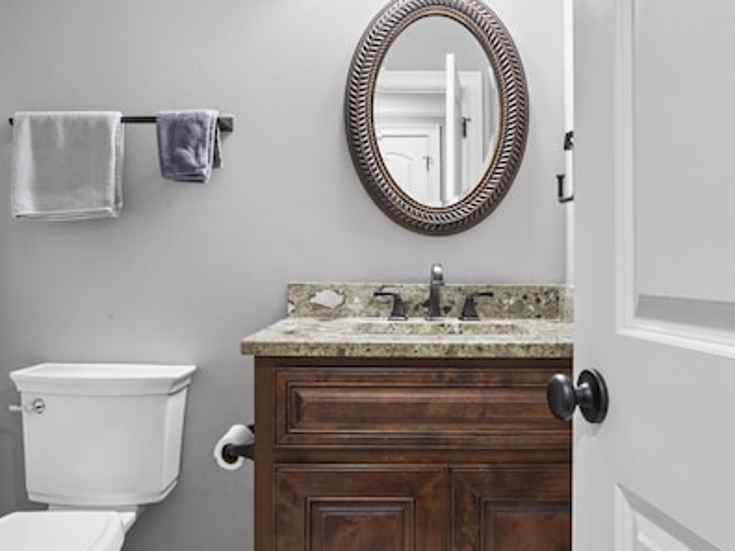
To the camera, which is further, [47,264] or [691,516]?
[47,264]

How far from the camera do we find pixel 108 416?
1.65m

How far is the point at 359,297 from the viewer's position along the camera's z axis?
1849 mm

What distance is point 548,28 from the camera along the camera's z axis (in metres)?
1.83

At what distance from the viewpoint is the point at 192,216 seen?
188cm

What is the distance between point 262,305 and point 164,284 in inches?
12.1

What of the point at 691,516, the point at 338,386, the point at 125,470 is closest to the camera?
the point at 691,516

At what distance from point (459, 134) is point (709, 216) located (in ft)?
4.60

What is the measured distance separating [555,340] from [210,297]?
3.50 ft

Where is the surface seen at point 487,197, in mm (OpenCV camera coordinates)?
(369, -239, 1815)

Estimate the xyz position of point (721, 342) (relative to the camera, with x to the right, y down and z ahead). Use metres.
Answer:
(0.29, 0.05, 0.48)

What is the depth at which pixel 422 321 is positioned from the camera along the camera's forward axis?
5.78 feet

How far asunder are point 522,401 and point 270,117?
116 centimetres

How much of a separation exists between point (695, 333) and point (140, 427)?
151 cm

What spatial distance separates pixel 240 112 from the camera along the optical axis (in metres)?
1.88

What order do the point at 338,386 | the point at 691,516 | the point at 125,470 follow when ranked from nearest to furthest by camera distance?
1. the point at 691,516
2. the point at 338,386
3. the point at 125,470

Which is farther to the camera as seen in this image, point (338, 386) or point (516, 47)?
point (516, 47)

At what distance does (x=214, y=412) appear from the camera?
1875mm

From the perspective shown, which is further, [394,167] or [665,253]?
[394,167]

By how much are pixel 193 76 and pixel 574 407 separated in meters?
1.63

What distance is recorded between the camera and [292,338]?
1.32 meters

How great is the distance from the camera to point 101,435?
1653 millimetres

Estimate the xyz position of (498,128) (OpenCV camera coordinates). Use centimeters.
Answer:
(41, -45, 183)
